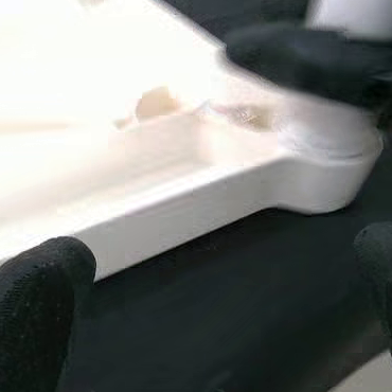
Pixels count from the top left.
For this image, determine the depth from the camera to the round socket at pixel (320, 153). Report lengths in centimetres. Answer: 20.7 centimetres, roughly.
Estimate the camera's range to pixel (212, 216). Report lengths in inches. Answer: That's 8.3 inches.
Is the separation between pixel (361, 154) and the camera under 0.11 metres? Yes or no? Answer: no
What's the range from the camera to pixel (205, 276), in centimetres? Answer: It's about 20.5 centimetres away.
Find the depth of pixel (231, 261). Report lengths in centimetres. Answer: Maybe 21.3 centimetres.
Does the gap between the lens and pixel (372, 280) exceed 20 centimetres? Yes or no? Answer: no
